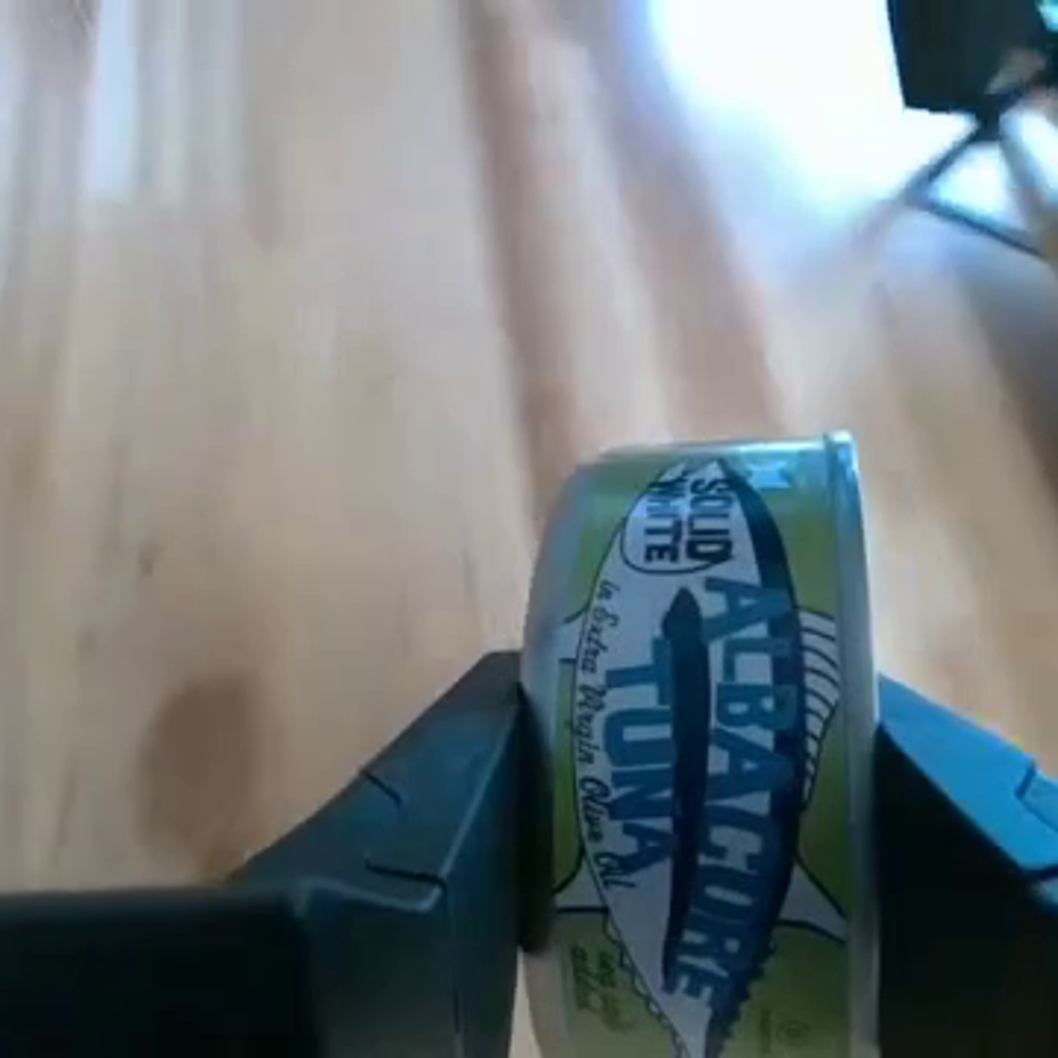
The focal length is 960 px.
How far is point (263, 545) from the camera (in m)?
0.162
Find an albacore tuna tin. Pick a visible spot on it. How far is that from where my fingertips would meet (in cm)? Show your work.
Where the fingertips would meet: at (689, 695), depth ≈ 10.9 cm
Albacore tuna tin: at (697, 636), depth ≈ 8.5 cm
Ahead = object depth - fingertip depth = 8.5 - 10.9 = -2.4 cm
Right of the fingertips ≈ -0.2 cm
Down from the fingertips ≈ -0.9 cm
Total distance = √(ahead² + right² + down²) = √((-2.4)² + (-0.2)² + (-0.9)²) = 2.6 cm
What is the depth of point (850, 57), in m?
0.409
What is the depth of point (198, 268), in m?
0.179
